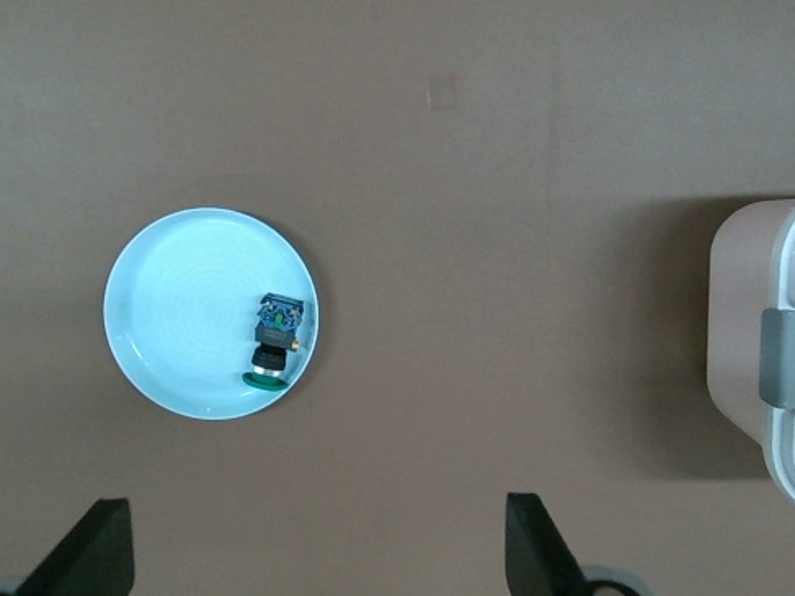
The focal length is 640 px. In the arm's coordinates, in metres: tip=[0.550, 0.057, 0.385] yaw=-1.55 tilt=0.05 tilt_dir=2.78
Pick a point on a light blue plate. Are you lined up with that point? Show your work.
Light blue plate: at (188, 281)
Going straight down, the gripper lands at: (359, 280)
Gap right in the image ≈ -0.149 m
Gap up in the image ≈ 0.002 m
Image right, in the arm's axes = (cos(yaw), sin(yaw)) = (cos(-1.55), sin(-1.55)) = (0.021, -1.000)
Image up, in the arm's axes = (-sin(yaw), cos(yaw)) = (1.000, 0.021)
Move = gap right × image right + gap up × image up = -0.149 × (0.021, -1.000) + 0.002 × (1.000, 0.021) = (-0.001, 0.149) m
Target = tip + move = (0.550, 0.057) + (-0.001, 0.149) = (0.549, 0.206) m
Distance to move = √((-0.001)² + 0.149²) = 0.149 m
Lined up (within 0.02 m)? 0.149 ≥ 0.02, so no
